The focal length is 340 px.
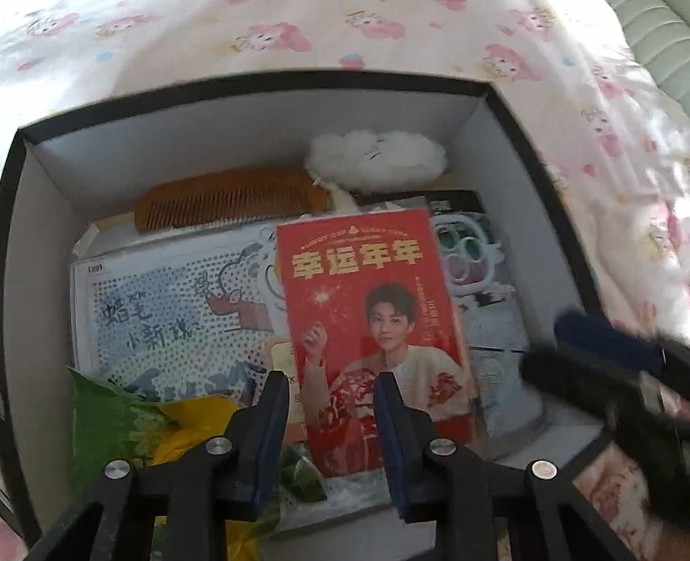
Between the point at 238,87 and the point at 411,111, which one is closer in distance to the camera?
the point at 238,87

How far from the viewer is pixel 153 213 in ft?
0.599

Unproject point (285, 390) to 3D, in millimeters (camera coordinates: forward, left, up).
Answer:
(107, 19, -36)

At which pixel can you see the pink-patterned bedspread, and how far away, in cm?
(275, 4), 31.8 cm

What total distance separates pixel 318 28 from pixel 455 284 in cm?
33.1

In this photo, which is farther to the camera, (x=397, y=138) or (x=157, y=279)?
(x=397, y=138)

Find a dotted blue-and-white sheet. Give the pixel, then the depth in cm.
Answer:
(175, 316), 16.3 cm

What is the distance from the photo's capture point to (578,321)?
5.08 inches

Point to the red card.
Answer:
[376,333]

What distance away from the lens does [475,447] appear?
0.167 m

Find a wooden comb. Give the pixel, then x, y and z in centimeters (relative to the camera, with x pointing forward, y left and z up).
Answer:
(225, 199), at (19.6, 7.2, 5.0)

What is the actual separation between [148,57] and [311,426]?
0.339 meters

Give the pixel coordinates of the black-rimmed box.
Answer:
(5, 244)

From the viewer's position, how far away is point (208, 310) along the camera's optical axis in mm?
167

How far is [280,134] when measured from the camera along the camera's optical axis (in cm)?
19.1

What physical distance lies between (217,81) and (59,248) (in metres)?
0.129

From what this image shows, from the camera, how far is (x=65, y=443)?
11.2 cm

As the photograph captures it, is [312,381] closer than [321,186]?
Yes

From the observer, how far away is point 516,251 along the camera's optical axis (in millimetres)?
212

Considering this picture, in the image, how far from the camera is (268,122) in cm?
17.8

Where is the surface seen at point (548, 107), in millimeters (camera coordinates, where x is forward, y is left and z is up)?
(341, -261, 223)

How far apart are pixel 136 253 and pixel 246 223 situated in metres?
0.067
